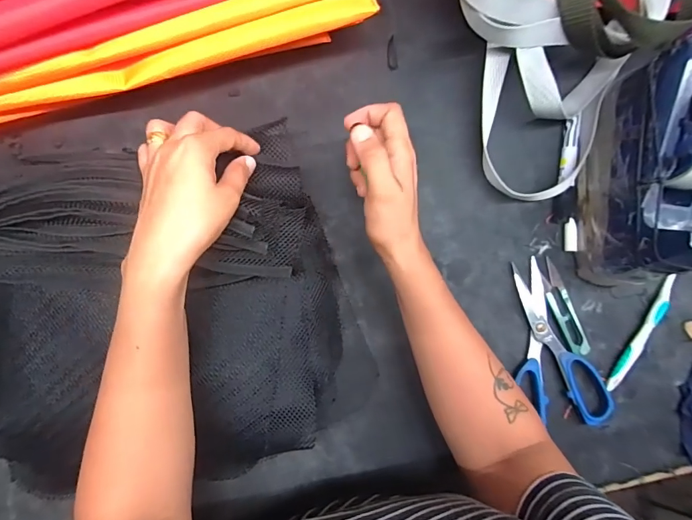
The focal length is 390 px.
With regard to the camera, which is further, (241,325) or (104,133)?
(104,133)

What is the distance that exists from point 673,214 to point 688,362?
0.181 m

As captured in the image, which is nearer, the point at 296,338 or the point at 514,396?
the point at 514,396

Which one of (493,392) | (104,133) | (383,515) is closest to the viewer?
(383,515)

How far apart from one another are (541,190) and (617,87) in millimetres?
118

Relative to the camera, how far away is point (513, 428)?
315 millimetres

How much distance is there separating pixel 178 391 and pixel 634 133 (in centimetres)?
44.4

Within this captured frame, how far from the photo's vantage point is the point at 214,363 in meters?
0.350

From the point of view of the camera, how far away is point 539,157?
17.07 inches

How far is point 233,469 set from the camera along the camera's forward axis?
37.2cm

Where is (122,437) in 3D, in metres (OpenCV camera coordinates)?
(-0.151, 0.120, 0.258)

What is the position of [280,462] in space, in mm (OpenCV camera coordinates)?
(-65, 202, 386)

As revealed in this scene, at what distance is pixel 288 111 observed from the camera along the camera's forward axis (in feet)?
1.371

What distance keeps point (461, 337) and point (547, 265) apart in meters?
0.161

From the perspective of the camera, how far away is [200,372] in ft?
1.140

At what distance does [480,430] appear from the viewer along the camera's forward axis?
0.323 meters

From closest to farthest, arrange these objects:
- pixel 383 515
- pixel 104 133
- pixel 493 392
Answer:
pixel 383 515, pixel 493 392, pixel 104 133

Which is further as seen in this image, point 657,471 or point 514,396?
point 657,471

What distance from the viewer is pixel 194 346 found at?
0.349m

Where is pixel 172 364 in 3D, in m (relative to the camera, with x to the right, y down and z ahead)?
(-0.123, 0.074, 0.273)

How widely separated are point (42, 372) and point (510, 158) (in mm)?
502

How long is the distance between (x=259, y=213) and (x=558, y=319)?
1.059 feet

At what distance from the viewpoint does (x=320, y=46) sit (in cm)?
41.5
